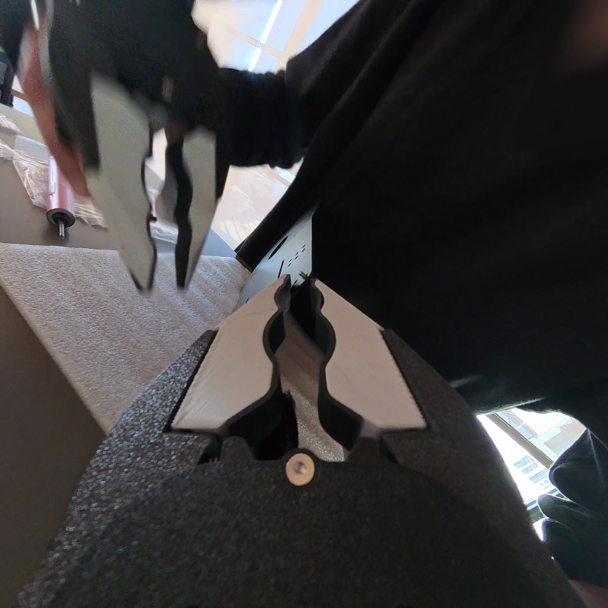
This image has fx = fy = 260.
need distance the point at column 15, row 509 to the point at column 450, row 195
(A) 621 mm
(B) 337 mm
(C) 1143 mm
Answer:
B
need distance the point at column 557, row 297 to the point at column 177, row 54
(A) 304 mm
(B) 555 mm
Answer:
A
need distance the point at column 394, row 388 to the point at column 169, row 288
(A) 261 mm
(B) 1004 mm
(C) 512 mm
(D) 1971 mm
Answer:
A
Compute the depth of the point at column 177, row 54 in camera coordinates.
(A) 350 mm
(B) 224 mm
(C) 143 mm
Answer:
C
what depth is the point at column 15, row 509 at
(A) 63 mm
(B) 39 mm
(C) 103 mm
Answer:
C
